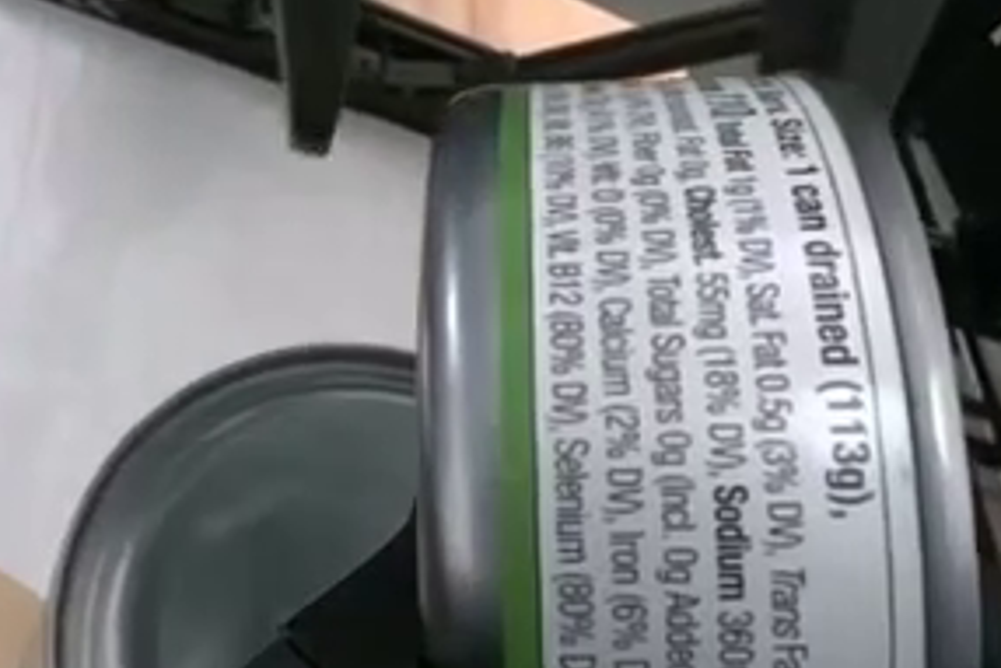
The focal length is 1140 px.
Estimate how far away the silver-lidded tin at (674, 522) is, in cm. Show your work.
True size: about 3.4 cm
Opposite edges: (421, 522), (971, 522)
Size in the image = 971 - 421 = 550 px
Distance = focal length * true size / size in the image = 1140 * 3.4 / 550 = 7.0 cm
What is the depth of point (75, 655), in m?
0.114
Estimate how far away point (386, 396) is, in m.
0.139
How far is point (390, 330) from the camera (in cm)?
56.7
